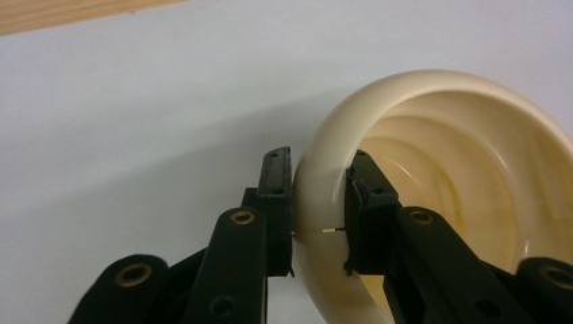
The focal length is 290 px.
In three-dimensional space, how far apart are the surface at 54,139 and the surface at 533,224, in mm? roughly 285 mm
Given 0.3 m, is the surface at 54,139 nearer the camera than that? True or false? True.
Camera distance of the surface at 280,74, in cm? Roughly 22.6 cm.
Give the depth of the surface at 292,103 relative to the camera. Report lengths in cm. Roughly 22.1 cm.
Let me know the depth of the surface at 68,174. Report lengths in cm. The depth is 18.6 cm.
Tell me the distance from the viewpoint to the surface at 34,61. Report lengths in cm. 20.3 cm or so.
